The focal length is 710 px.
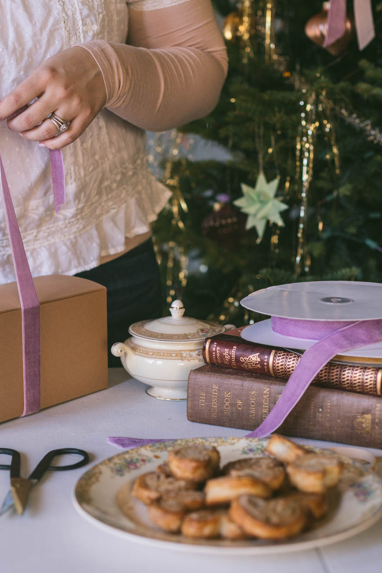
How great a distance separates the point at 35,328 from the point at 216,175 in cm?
131

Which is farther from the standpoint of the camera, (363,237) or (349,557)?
(363,237)

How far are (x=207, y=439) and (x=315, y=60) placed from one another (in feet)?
4.52

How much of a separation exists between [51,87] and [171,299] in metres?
1.36

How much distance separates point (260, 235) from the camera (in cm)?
177

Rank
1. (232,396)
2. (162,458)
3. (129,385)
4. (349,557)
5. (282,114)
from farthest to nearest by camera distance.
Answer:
(282,114) > (129,385) > (232,396) > (162,458) > (349,557)

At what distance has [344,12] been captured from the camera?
1446 millimetres

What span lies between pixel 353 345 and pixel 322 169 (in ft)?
3.77

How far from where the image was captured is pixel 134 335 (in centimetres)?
81

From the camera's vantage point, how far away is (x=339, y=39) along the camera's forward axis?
1.57m

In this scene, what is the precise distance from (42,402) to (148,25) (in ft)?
1.86

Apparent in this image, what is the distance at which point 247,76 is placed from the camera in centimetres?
177

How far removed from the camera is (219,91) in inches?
42.2

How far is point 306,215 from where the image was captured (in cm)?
172

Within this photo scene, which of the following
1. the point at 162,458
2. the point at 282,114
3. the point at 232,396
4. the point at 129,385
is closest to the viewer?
the point at 162,458

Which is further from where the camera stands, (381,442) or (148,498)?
(381,442)

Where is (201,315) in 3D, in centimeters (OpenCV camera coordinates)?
(3, 9, 210)

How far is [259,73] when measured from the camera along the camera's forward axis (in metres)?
1.76

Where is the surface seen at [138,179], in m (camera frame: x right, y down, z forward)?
(-0.08, -0.16, 1.08)

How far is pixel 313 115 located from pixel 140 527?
1.29 m

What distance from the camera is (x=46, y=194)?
956 mm

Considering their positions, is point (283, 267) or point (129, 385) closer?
point (129, 385)

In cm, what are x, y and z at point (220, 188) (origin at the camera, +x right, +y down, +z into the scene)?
(8, -28, 201)
